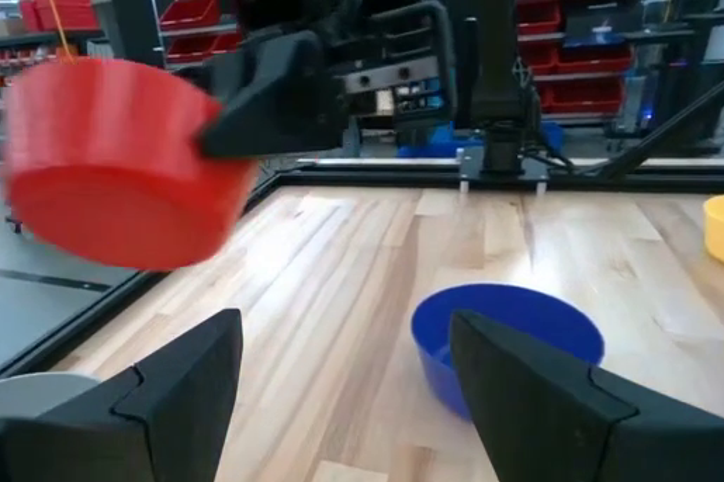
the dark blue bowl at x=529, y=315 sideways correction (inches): 6.1 right
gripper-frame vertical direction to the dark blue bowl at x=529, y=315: down
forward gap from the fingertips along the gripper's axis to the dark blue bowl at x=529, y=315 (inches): 8.1
